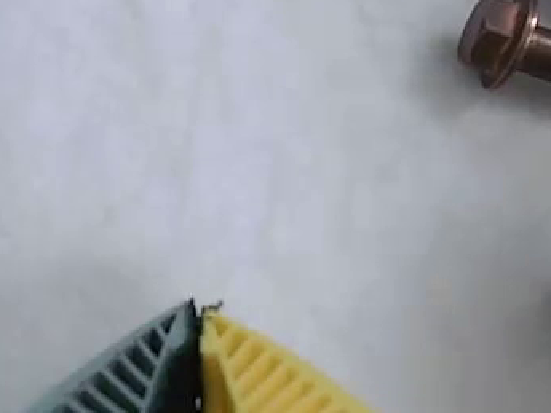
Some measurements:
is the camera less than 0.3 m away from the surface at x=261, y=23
yes

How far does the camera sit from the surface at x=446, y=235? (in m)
approx. 0.153 m

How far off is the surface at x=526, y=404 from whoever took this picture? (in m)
approx. 0.147 m

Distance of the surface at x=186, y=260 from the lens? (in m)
approx. 0.152 m

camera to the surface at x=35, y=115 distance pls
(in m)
approx. 0.158 m

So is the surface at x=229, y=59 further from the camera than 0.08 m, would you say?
yes

